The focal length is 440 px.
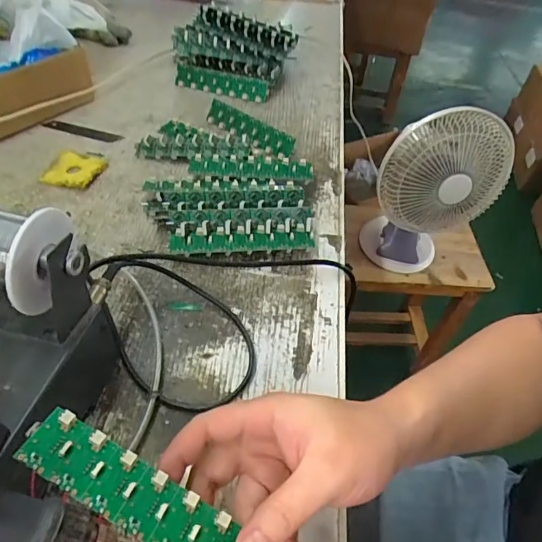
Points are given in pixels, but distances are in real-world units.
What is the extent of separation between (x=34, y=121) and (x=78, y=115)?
5.1 centimetres

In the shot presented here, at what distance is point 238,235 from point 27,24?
38.0 cm

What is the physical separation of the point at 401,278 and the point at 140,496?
702 millimetres

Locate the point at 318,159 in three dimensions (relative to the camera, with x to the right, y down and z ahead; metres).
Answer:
(0.058, -0.135, 0.541)

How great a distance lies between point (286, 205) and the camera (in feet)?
1.49

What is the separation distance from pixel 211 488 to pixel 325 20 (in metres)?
0.82

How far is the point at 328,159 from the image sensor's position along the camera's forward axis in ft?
1.78

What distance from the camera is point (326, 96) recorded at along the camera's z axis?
25.35 inches

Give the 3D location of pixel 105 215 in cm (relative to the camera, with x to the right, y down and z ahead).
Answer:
(-17.1, -5.7, 45.8)

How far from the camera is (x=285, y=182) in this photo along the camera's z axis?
1.586 ft

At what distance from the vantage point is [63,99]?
562mm

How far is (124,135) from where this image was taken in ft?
1.83

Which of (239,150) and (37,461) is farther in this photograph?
(239,150)

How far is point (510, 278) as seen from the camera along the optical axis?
1386mm

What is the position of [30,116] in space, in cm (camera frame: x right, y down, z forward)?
(-28.9, -18.6, 53.5)

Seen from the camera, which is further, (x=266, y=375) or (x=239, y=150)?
(x=239, y=150)

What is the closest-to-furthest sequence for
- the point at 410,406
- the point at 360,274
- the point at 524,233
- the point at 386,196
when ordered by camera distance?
1. the point at 410,406
2. the point at 386,196
3. the point at 360,274
4. the point at 524,233

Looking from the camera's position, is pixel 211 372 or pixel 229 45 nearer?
pixel 211 372

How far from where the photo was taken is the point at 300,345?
37.1 cm

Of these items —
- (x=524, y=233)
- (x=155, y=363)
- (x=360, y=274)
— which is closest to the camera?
(x=155, y=363)

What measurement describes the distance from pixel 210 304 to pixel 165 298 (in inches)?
1.60

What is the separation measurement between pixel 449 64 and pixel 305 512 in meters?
2.42

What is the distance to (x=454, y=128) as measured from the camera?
66.0 centimetres
